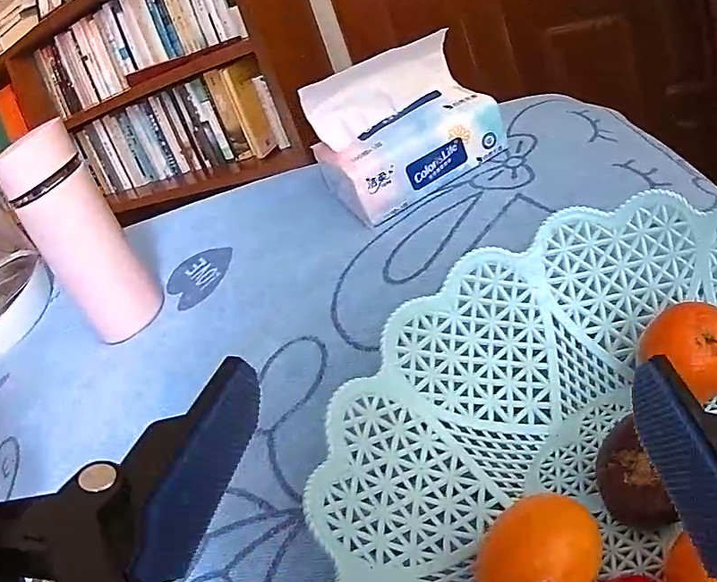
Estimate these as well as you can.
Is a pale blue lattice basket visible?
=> Yes.
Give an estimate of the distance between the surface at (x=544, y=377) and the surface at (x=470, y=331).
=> Around 0.037 meters.
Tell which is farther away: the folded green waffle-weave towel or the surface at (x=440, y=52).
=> This photo doesn't show any folded green waffle-weave towel.
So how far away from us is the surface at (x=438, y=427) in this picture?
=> Around 0.205 meters.
